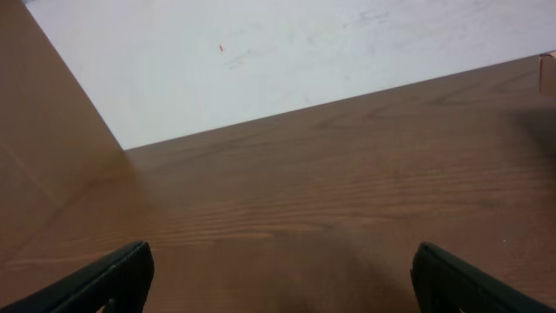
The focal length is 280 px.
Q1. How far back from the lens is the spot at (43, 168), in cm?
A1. 54.0

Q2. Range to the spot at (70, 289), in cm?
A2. 6.2

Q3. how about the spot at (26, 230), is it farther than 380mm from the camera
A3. yes

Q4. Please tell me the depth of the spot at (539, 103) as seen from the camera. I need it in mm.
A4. 401

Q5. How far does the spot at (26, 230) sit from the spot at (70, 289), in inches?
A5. 23.7

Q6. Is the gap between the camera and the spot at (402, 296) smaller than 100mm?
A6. no

